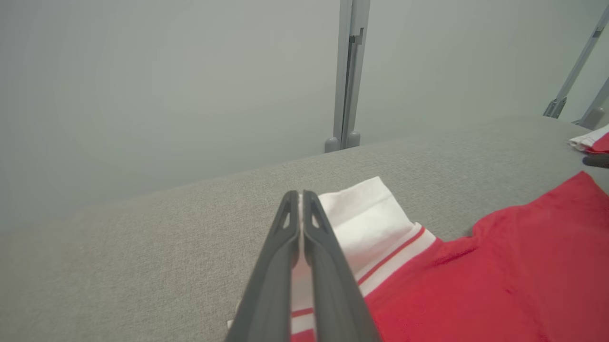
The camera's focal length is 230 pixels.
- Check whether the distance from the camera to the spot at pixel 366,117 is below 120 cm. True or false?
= True
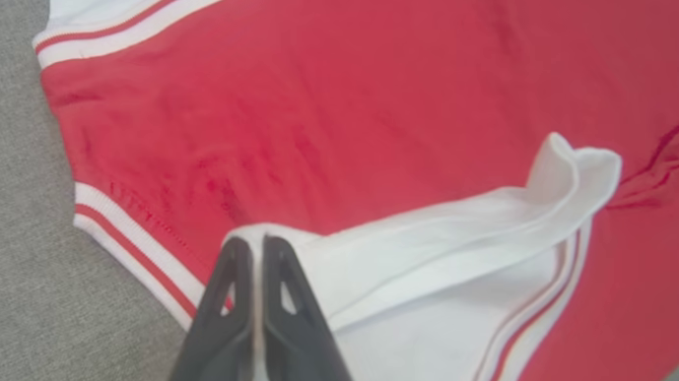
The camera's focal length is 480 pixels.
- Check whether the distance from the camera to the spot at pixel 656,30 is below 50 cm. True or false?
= True
